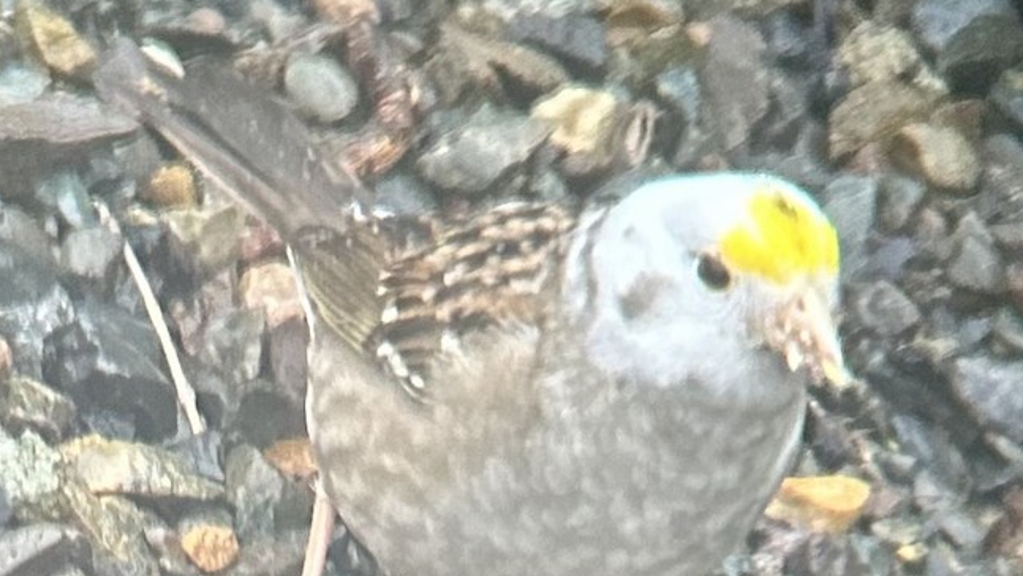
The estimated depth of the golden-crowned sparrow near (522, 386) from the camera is 53.8 centimeters.
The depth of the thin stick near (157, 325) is 53.2 centimeters.
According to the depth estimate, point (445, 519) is 53.4 centimeters from the camera.
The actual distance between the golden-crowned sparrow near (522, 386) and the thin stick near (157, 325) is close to 6.4 centimeters.
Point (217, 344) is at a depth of 54.1 centimeters.
